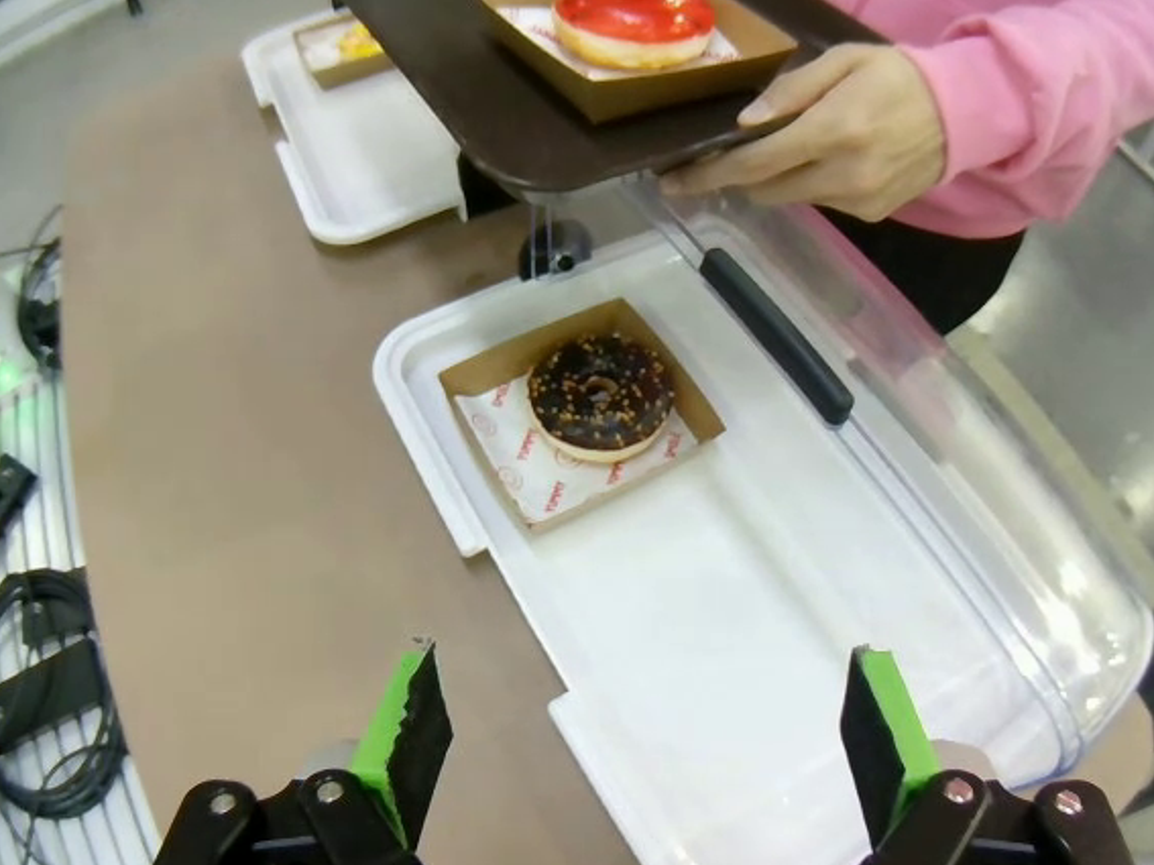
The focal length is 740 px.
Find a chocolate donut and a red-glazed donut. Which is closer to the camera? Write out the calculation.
Chocolate donut: at (603, 387), depth ≈ 47.7 cm
Red-glazed donut: at (621, 19), depth ≈ 30.7 cm
Comparison: 30.7 < 47.7
Closer to the camera: red-glazed donut
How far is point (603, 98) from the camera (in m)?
0.308
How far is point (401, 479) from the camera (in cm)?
46.9
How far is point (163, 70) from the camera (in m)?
2.210
